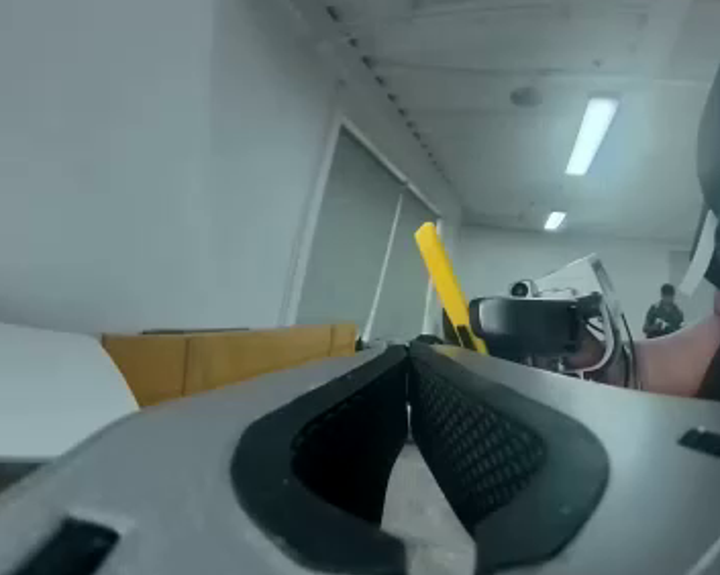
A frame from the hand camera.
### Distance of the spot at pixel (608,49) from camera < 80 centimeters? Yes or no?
no

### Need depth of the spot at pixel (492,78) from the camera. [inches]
65.1 inches

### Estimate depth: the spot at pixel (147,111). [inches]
36.7 inches

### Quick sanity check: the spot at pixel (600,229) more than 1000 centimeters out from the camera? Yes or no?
no

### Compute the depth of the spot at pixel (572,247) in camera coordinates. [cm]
445.7 centimeters

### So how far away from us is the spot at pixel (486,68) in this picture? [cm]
156.3 centimeters

